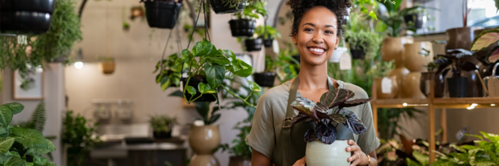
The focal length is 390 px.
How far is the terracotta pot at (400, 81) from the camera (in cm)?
274.2
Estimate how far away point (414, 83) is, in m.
2.557
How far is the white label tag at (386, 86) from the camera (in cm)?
264.1
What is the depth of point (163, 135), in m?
5.965
